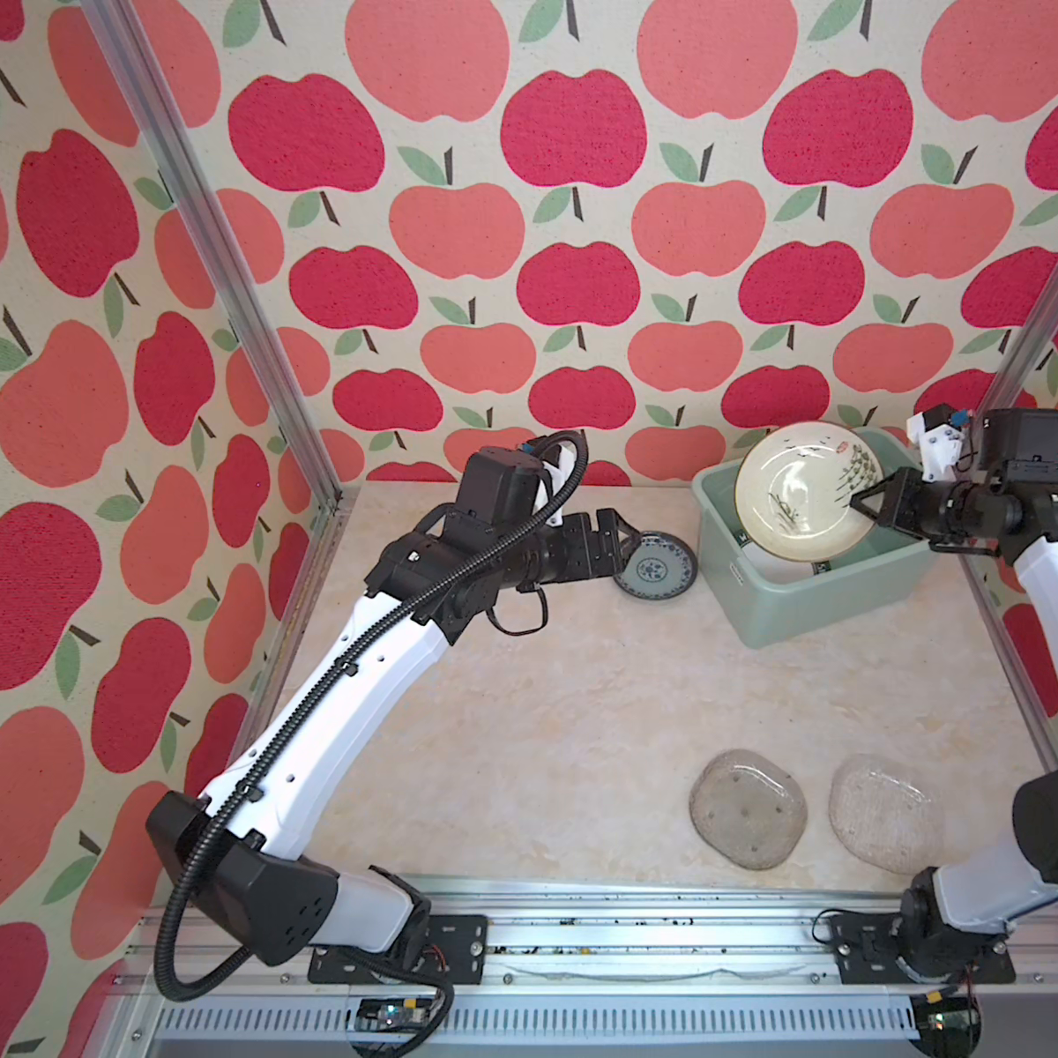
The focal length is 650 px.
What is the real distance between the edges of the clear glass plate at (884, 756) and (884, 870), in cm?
14.8
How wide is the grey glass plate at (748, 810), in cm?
15.2
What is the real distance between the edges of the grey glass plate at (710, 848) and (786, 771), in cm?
14.6
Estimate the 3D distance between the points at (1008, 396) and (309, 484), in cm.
124.5
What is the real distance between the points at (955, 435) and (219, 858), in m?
0.759
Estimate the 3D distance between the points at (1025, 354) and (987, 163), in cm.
30.3
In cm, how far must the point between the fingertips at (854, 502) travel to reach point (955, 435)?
13.3
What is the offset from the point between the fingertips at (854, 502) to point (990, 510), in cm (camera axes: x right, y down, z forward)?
3.7, 2.3, -21.6
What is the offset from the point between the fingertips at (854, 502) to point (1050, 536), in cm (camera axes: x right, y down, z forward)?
5.3, 4.8, -26.9
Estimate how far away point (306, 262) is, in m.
0.932
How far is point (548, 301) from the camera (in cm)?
99.5
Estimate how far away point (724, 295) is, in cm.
98.8
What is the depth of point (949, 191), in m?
0.874
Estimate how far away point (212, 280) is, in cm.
91.1
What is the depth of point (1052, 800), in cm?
47.1
